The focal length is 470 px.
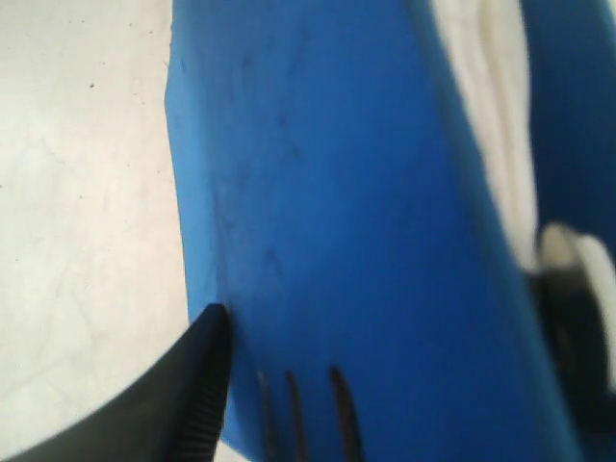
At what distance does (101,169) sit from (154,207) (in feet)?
0.16

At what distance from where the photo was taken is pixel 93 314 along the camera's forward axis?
0.25 metres

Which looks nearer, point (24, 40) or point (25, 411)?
point (25, 411)

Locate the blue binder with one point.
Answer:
[317, 192]

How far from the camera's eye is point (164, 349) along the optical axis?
22.5cm

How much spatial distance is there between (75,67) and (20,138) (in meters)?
0.06

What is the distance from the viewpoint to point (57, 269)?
10.41 inches

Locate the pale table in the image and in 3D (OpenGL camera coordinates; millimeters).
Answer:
(77,192), at (-132, 11, -276)

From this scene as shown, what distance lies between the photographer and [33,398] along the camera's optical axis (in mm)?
244

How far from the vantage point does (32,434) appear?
0.777 feet

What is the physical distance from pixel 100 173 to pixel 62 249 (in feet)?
0.15

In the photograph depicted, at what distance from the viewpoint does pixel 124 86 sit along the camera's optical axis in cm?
28.6

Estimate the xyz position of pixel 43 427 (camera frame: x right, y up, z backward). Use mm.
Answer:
(-130, -107, -236)

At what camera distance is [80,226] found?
268mm

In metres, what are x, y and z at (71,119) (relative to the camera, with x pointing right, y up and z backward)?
(-0.145, 0.056, -0.295)

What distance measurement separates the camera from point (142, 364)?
227 mm

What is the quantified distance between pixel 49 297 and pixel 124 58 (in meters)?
0.15
